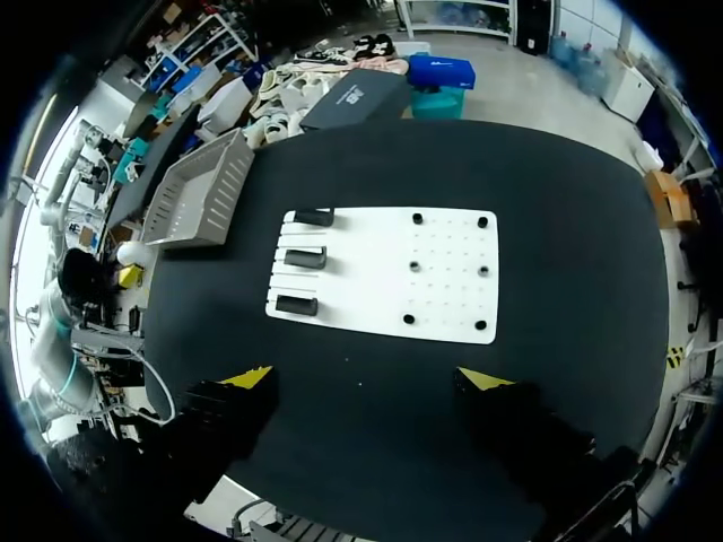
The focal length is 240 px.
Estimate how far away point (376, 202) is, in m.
0.312
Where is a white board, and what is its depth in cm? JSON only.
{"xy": [452, 283], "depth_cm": 25.6}
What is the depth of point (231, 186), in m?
0.380
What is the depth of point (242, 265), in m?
0.360
